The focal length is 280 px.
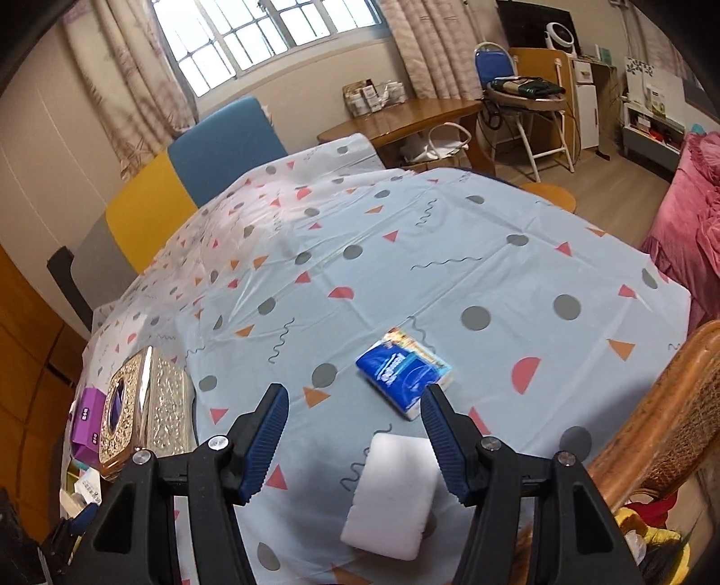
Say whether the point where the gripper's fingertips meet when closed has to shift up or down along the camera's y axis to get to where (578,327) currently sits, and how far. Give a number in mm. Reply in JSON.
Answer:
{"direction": "up", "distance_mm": 23}

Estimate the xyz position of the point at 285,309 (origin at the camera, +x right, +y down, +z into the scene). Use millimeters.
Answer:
(-96, -6, 385)

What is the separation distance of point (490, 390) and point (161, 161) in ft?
3.82

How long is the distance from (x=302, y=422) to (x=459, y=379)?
15.8 cm

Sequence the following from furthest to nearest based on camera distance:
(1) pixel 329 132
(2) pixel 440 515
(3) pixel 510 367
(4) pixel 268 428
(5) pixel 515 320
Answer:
(1) pixel 329 132, (5) pixel 515 320, (3) pixel 510 367, (2) pixel 440 515, (4) pixel 268 428

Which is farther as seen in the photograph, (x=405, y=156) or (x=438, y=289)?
(x=405, y=156)

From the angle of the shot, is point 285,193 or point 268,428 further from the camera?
point 285,193

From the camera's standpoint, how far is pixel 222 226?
0.58 m

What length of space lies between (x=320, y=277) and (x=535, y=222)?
0.33 metres

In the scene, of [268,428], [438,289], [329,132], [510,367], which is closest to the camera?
[268,428]

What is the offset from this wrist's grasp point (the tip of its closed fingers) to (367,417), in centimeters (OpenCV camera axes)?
(1.2, 5.8, 11.2)

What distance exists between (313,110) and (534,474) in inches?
55.23

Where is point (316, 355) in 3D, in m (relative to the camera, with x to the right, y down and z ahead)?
(-0.043, 0.047, 0.313)

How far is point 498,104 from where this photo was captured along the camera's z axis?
3.183 feet

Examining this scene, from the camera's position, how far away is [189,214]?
33.06 inches

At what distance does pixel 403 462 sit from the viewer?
0.19 metres

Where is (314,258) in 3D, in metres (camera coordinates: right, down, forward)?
(-0.063, -0.091, 0.437)

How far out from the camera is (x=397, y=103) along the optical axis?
1028 mm

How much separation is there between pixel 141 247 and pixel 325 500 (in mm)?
1111

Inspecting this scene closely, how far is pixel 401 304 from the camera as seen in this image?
313 mm

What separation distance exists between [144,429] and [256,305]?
25.7 centimetres

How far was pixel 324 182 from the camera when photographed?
0.59 metres

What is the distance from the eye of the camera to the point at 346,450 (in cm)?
22.8

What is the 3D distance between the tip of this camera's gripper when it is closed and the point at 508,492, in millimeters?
87

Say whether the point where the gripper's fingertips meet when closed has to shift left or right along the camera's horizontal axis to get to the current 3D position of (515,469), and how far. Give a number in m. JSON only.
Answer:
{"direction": "right", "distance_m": 0.045}

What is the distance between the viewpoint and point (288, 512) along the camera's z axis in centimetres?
20.1

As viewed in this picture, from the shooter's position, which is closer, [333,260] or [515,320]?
[515,320]
